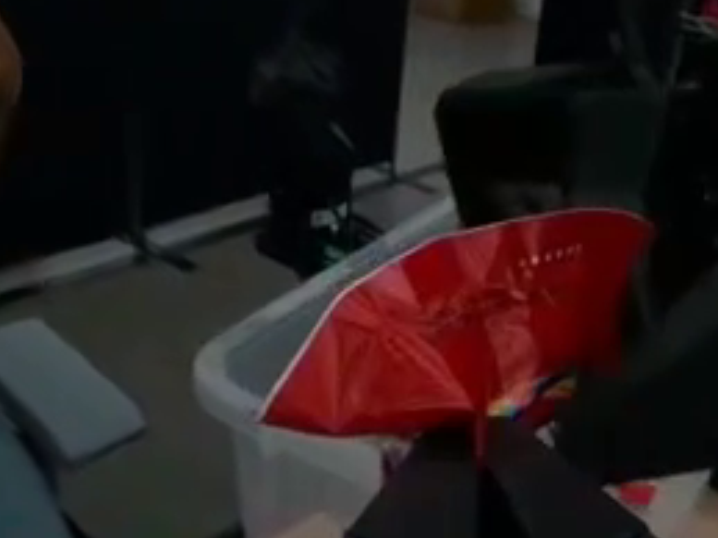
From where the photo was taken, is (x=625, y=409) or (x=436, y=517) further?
(x=625, y=409)

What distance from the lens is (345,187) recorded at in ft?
2.412

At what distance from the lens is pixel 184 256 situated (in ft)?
9.087

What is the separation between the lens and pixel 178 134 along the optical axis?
2759 mm

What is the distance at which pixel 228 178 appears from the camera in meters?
2.940

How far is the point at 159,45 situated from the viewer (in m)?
2.594

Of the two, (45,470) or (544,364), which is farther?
(45,470)

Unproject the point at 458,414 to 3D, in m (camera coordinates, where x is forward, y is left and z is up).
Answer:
(0.111, -0.012, -0.018)

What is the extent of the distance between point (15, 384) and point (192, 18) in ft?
6.216

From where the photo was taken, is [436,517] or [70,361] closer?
[436,517]

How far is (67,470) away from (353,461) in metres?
0.644

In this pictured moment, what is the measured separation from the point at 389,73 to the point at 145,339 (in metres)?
1.237

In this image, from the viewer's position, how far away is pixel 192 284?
8.504ft

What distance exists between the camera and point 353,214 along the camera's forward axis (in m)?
0.751

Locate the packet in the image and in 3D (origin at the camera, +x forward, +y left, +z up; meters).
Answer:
(456, 328), at (0.118, -0.013, -0.008)

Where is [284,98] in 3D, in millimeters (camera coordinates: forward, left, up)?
(690, 57, 129)

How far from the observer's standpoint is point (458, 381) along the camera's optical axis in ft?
0.375

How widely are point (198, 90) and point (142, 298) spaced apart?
672 mm
